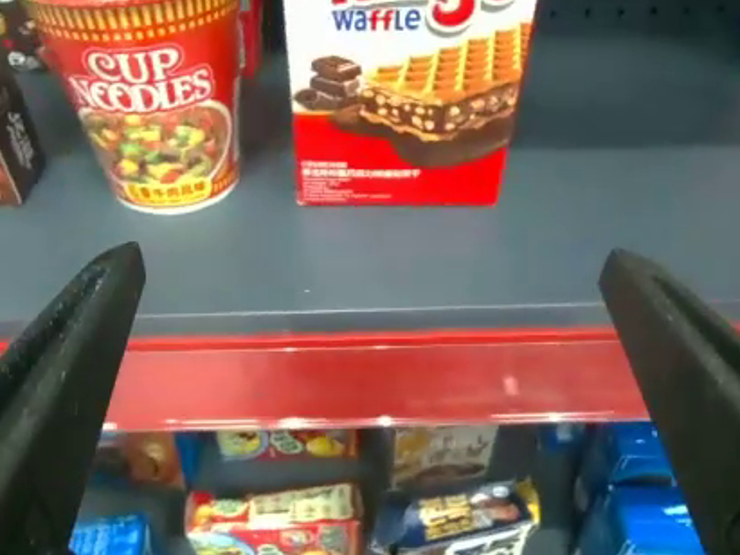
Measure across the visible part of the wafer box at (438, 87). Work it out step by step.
Physical span ~ 9.4 cm
Opposite edges: (290, 87), (519, 87)
Span in pixels = 519 - 290 = 229 px
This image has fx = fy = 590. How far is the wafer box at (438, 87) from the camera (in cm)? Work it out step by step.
Distance from the camera = focal length * physical span / span in pixels = 590 * 9.4 / 229 = 24.2 cm
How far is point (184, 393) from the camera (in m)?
0.24
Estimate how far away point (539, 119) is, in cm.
34.6
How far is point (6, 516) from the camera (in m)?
0.07
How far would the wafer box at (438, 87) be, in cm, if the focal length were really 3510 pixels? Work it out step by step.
Distance from the camera = focal length * physical span / span in pixels = 3510 * 9.4 / 229 = 144.1 cm
